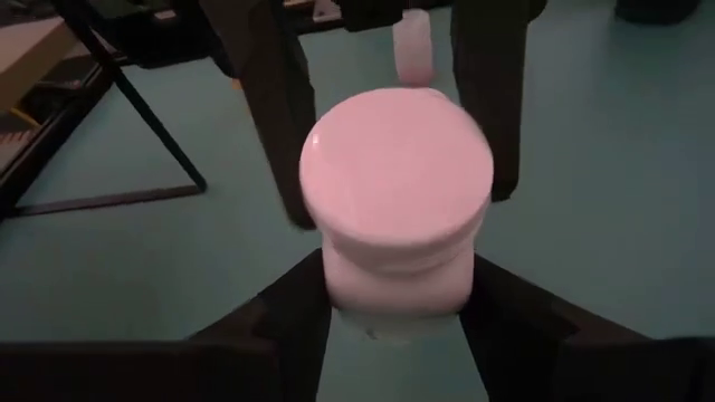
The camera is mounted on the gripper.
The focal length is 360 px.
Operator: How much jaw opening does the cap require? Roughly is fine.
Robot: Approximately 4 cm.
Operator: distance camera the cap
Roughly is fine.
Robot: Estimated at 7 cm.
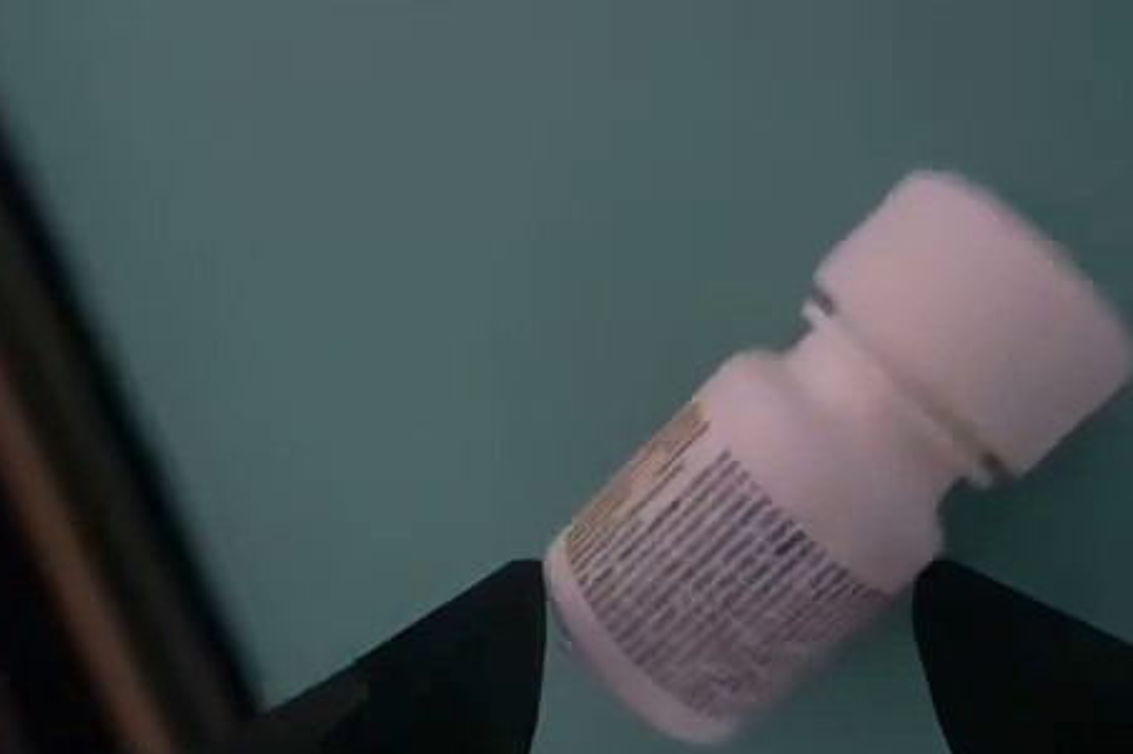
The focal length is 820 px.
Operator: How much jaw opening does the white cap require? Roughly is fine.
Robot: Approximately 2 cm.
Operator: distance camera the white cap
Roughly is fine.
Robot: Estimated at 8 cm.
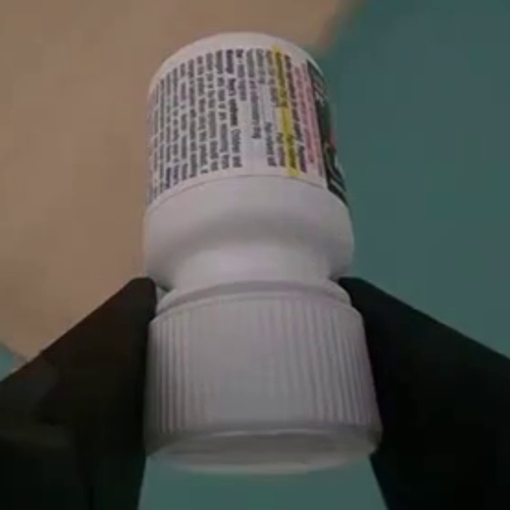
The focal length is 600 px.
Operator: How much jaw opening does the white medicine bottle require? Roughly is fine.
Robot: Approximately 3 cm.
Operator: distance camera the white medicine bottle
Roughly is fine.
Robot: Estimated at 10 cm.
